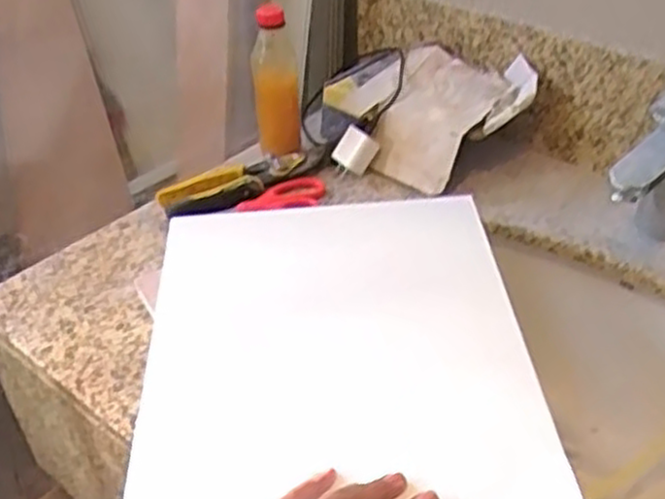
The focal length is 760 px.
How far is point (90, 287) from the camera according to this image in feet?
2.426

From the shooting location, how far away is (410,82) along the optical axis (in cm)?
88.4

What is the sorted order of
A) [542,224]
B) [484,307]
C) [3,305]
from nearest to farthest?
[484,307] → [3,305] → [542,224]

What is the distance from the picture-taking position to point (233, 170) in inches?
33.31

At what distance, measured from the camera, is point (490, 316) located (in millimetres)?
633

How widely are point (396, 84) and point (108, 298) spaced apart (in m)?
0.405

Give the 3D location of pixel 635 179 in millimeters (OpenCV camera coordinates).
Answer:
(264, -61, 658)

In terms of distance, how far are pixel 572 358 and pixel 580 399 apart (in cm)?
4.5

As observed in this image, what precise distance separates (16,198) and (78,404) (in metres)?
0.426

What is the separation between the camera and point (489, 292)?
2.118 ft

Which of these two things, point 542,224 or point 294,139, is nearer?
point 542,224

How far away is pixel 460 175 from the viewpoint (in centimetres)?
88.2

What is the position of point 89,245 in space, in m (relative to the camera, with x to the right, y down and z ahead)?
(-0.251, -0.004, 0.795)

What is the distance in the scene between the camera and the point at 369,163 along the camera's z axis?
0.871m

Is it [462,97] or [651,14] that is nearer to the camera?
[651,14]

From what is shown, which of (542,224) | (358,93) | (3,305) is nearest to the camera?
(3,305)

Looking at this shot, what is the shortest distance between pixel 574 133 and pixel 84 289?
558mm

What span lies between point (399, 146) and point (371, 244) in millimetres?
170

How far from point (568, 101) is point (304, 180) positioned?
310 millimetres

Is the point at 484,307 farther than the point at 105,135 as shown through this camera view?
No

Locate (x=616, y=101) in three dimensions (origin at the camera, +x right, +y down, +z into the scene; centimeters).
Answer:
(30.7, -16.0, 81.6)

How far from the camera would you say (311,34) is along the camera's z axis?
1001mm

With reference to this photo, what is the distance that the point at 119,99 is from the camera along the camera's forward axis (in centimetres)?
135.2
